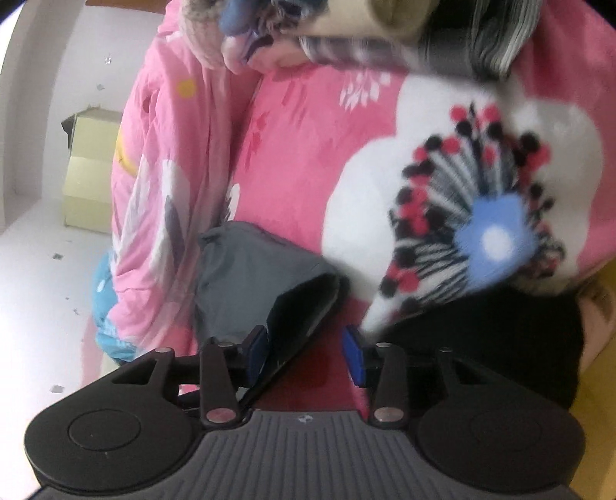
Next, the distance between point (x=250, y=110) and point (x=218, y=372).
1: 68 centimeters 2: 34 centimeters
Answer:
1
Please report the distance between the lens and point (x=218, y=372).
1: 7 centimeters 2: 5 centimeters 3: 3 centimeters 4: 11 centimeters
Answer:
1
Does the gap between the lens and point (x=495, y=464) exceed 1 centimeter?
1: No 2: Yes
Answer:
2
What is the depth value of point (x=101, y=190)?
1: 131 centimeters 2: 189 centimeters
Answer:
2
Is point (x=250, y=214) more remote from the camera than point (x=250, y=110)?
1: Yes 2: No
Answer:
2
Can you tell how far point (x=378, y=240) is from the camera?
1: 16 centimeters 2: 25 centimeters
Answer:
1
